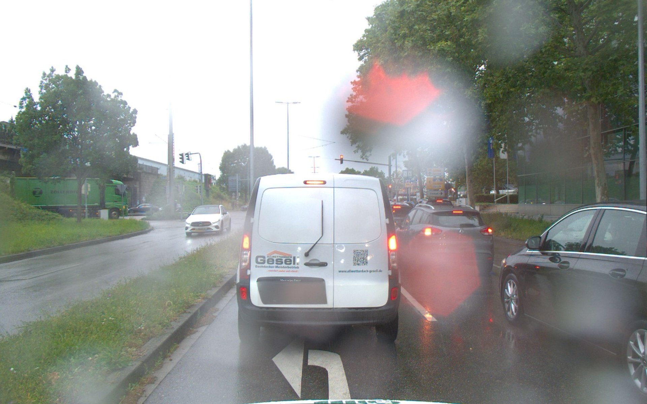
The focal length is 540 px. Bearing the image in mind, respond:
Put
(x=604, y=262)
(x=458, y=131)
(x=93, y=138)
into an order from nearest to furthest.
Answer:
1. (x=604, y=262)
2. (x=458, y=131)
3. (x=93, y=138)

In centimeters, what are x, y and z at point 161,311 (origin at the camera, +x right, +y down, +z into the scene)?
(-199, 128, 650)

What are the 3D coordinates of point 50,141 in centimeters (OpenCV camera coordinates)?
(-1538, -299, 3006)

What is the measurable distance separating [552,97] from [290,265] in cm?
1515

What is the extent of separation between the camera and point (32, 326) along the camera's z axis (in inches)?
244

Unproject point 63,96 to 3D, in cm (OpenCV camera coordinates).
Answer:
(-1465, -540, 3008)

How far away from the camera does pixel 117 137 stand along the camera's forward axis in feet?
103

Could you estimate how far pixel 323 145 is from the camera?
17.9 feet

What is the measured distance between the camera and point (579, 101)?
54.4 ft

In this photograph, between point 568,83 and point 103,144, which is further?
point 103,144

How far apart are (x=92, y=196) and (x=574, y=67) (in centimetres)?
4590

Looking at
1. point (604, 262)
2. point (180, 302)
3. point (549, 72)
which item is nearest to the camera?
point (604, 262)

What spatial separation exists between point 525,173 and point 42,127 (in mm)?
38086

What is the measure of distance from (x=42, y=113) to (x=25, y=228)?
691cm

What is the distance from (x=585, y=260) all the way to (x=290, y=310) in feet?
9.58

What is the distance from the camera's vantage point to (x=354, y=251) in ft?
18.0

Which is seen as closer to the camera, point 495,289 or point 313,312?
point 313,312

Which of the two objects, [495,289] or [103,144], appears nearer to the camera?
[495,289]

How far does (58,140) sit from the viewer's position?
2979 cm

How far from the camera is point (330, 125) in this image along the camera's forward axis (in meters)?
5.46

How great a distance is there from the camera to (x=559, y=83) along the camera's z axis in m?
18.9

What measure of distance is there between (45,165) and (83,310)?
2569cm

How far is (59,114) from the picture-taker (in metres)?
29.9
